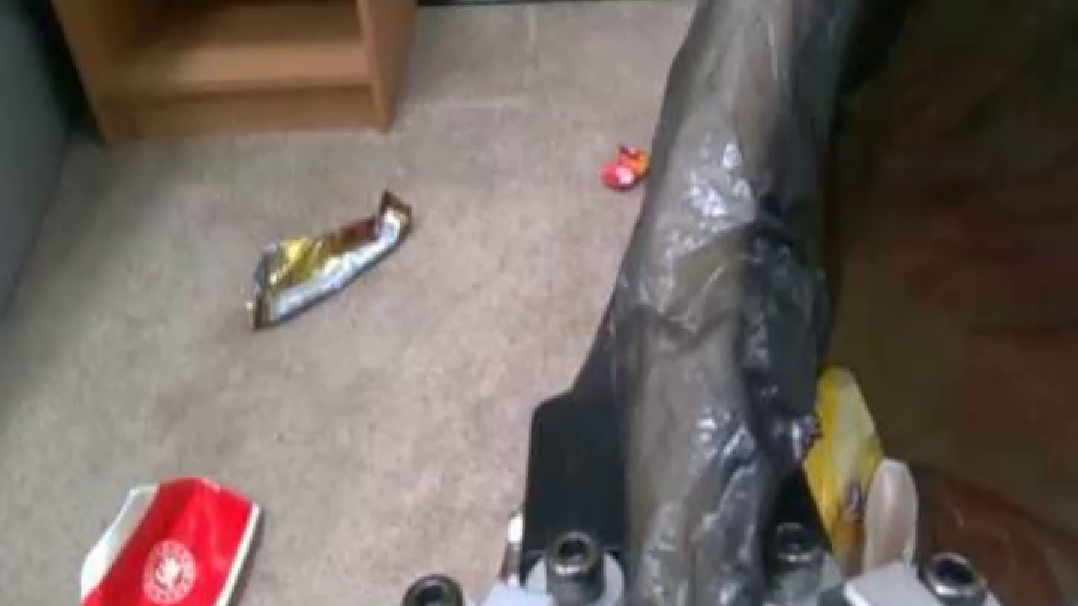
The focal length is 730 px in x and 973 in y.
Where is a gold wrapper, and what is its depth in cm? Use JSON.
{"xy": [303, 269], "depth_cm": 77.1}
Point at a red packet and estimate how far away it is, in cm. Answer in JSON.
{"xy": [162, 573], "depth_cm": 54.8}
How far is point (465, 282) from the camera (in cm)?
80.7
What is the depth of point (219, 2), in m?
1.091
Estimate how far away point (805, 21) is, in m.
0.128
